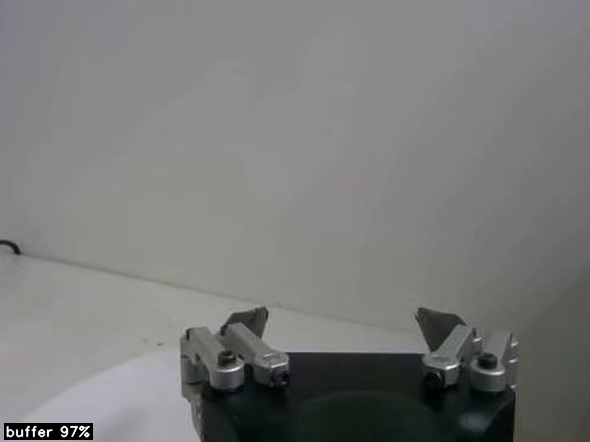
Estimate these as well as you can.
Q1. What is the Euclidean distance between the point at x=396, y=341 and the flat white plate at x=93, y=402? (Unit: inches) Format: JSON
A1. {"answer_in": 14.0}

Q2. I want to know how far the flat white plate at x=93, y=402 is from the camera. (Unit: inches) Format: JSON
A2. {"answer_in": 12.4}

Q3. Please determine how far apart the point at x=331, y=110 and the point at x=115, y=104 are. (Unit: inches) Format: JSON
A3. {"answer_in": 11.9}

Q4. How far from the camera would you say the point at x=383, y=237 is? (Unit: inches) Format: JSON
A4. {"answer_in": 20.6}

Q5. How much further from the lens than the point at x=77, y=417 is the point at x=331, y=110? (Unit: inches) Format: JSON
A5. {"answer_in": 8.0}

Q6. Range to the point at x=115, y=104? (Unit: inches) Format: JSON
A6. {"answer_in": 22.3}

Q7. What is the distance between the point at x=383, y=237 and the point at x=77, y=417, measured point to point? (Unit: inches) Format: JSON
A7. {"answer_in": 14.9}

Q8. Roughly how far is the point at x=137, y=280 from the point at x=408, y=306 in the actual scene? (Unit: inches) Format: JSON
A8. {"answer_in": 15.4}

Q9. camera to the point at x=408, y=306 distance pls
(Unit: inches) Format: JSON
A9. {"answer_in": 21.1}

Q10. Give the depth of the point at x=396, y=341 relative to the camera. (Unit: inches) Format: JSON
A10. {"answer_in": 20.4}

